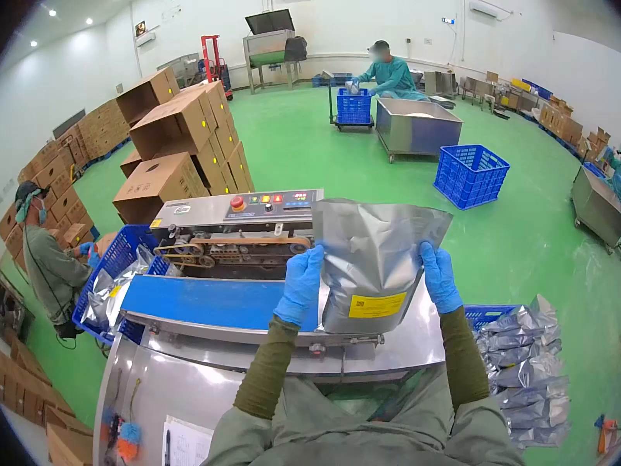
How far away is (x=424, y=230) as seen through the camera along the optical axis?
359 millimetres

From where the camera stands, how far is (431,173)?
2001 millimetres

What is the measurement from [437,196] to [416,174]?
369mm

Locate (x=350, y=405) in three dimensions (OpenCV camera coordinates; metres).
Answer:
(0.163, 0.762, 0.843)

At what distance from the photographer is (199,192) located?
116.7 cm

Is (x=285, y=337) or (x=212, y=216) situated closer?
(x=285, y=337)

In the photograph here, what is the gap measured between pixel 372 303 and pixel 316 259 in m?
0.130

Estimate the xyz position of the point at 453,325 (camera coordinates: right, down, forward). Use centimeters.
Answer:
(25.5, 16.5, 34.8)

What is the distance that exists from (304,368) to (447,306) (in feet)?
1.344

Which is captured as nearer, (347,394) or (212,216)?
(212,216)

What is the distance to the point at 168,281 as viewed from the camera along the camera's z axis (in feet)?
2.038

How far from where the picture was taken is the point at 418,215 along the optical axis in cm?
34.1

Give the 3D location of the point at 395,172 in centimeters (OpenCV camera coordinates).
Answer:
(89.7, -64.1, 236.2)

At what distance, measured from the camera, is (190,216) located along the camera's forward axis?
653mm

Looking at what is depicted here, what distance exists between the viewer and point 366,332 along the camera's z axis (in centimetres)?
48.2

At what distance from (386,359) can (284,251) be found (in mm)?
415

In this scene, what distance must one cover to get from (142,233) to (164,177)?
0.382 meters

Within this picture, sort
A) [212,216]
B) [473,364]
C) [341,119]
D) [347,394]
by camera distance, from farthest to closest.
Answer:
[341,119], [347,394], [212,216], [473,364]

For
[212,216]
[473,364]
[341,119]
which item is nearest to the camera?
[473,364]

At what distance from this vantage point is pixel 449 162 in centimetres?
172.1

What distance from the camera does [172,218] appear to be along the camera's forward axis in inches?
25.84

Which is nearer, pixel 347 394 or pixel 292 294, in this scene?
pixel 292 294

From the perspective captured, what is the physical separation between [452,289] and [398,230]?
159 mm
